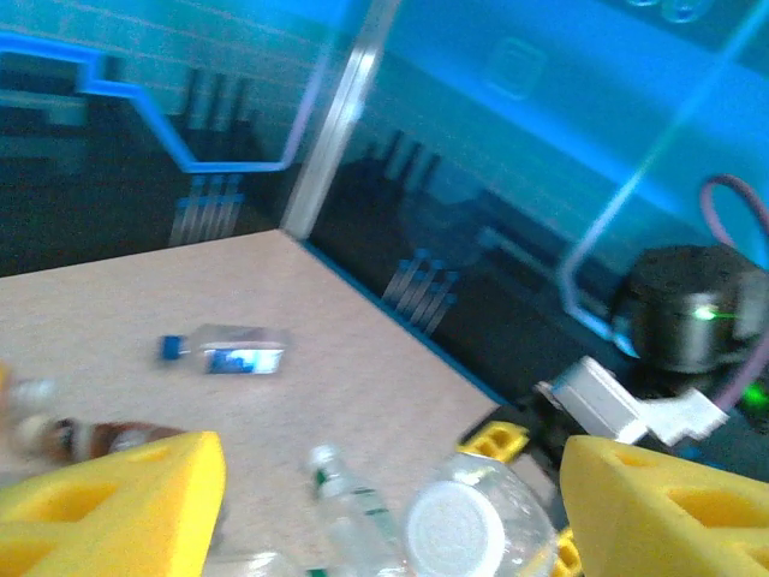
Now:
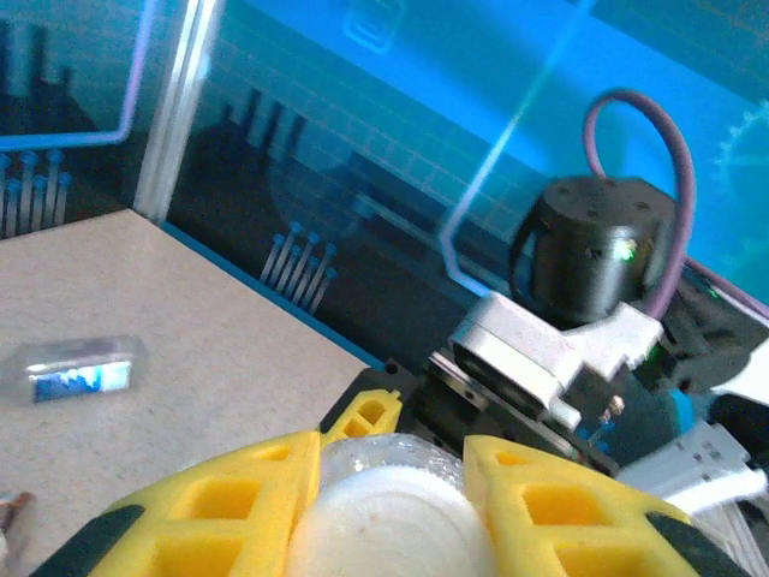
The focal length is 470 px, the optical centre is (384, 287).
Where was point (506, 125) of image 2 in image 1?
[635, 169]
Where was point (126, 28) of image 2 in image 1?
[302, 78]
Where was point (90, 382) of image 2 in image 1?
[247, 364]
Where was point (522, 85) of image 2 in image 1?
[655, 131]
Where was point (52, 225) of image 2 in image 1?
[224, 236]
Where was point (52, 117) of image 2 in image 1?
[238, 148]
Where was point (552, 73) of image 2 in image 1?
[688, 120]
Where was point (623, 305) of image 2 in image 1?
moved
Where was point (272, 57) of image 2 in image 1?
[416, 102]
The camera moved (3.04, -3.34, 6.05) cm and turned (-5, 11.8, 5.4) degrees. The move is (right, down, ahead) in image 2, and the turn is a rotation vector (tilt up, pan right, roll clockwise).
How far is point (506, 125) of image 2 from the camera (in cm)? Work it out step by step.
Same point in image 1: (635, 169)
Lens distortion: small
Corrected for the turn = (635, 169) rotated by (5, -11.8, -5.4) degrees = (513, 118)
Disparity in x = 513 − 506 = 7 px, too small to triangulate
Estimated depth ≈ 64.4 cm
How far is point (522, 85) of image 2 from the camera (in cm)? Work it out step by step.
Same point in image 1: (655, 131)
Lens distortion: small
Corrected for the turn = (655, 131) rotated by (5, -11.8, -5.4) degrees = (529, 81)
Disparity in x = 529 − 522 = 7 px, too small to triangulate
Estimated depth ≈ 62.1 cm
